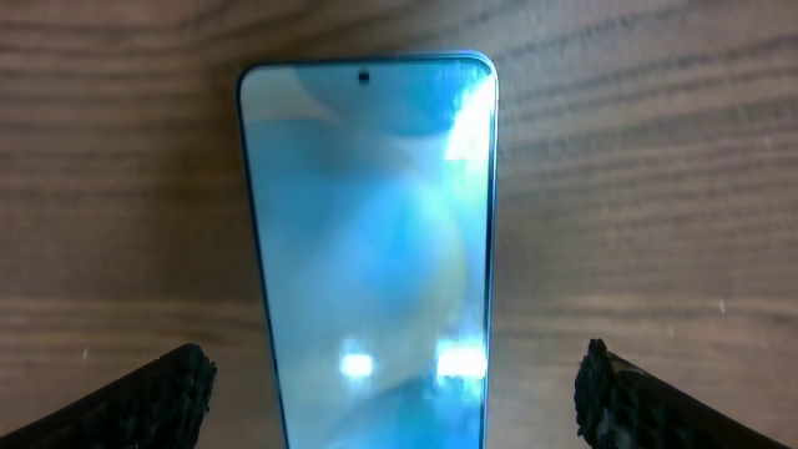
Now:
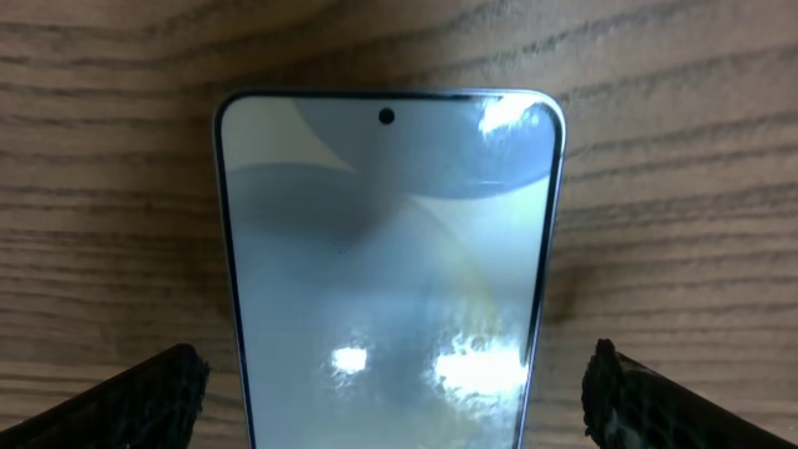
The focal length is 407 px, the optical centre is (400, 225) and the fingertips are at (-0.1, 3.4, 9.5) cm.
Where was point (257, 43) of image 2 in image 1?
[265, 29]
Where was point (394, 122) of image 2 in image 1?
[370, 82]
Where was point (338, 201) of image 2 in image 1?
[332, 147]
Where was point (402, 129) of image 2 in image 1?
[376, 87]
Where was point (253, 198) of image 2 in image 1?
[270, 154]
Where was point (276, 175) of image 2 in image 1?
[284, 128]
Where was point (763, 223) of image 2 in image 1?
[662, 152]
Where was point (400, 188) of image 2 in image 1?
[378, 136]
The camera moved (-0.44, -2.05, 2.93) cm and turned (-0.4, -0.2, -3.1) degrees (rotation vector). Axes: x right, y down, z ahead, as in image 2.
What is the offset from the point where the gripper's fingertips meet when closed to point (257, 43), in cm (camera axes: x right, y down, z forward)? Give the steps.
Same point in image 1: (265, 29)
Lens distortion: small
Corrected for the turn = (265, 29) rotated by (0.4, 0.2, 3.1) degrees = (277, 19)
Parallax in y = 19 − 43 = -24 px
Pixels from centre = 19 − 225 = -206 px
Depth = (focal length × move down − pixels from centre × move ahead) / parallax = (407 × (-2.05) − (-206) × 2.93) / (-24) = (-834.35 − (-603.58)) / (-24) = -230.77 / (-24) = 9.6 cm
Right of the camera = (x − centre x) × depth / focal length = (257 − 400) × 9.6 / 407 = -3.4 cm
Down from the camera = (y − centre y) × depth / focal length = (43 − 225) × 9.6 / 407 = -4.3 cm
From the fingertips = (right, down, depth) − fingertips = (-3.4, -4.3, 9.6) − (-0.1, 3.4, 9.5) = (-3.3, -7.7, 0.1) cm
Between the fingers? no
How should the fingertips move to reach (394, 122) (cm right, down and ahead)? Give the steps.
Same point in image 1: (370, 82)
Lens distortion: small
Corrected for the turn = (370, 82) rotated by (0.4, 0.2, 3.1) degrees = (379, 77)
Parallax in y = 77 − 122 = -45 px
Pixels from centre = 77 − 225 = -148 px
Depth = (focal length × move down − pixels from centre × move ahead) / parallax = (407 × (-2.05) − (-148) × 2.93) / (-45) = (-834.35 − (-433.64)) / (-45) = -400.71 / (-45) = 8.9 cm
Right of the camera = (x − centre x) × depth / focal length = (394 − 400) × 8.9 / 407 = -0.1 cm
Down from the camera = (y − centre y) × depth / focal length = (122 − 225) × 8.9 / 407 = -2.3 cm
From the fingertips = (right, down, depth) − fingertips = (-0.1, -2.3, 8.9) − (-0.1, 3.4, 9.5) = (0.0, -5.7, -0.6) cm
Between the fingers? no
